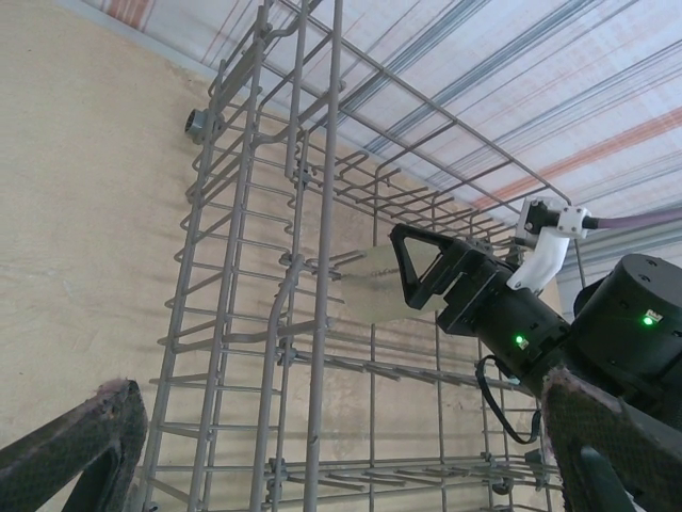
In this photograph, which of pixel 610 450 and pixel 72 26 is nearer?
pixel 610 450

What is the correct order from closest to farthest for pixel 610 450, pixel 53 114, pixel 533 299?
pixel 610 450 < pixel 533 299 < pixel 53 114

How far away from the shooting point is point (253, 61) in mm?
296

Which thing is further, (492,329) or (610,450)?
(492,329)

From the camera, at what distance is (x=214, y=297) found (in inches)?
15.37

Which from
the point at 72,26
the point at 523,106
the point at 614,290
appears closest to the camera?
the point at 614,290

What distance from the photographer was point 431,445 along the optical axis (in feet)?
1.681

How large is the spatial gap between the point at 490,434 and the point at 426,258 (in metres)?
0.367

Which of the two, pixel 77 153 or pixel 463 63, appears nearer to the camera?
pixel 77 153

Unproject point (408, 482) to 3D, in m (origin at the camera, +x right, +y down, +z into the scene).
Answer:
(0.082, 0.262, 0.471)

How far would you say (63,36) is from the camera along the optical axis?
14.57 inches

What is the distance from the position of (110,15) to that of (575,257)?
92.7 centimetres

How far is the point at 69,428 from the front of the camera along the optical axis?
72mm

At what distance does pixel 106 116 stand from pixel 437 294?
336 mm

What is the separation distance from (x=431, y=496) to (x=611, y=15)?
22.08 inches

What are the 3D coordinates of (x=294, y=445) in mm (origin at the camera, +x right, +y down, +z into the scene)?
(-41, 185, 399)

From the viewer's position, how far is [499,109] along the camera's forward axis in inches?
21.43

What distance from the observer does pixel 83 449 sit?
0.245 ft

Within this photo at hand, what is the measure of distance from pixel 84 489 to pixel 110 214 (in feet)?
1.041

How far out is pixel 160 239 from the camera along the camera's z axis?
0.374m

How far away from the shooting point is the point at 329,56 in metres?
0.474

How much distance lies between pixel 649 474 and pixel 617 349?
22.2 cm

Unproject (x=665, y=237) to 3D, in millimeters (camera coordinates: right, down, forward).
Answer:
(627, -30, 783)
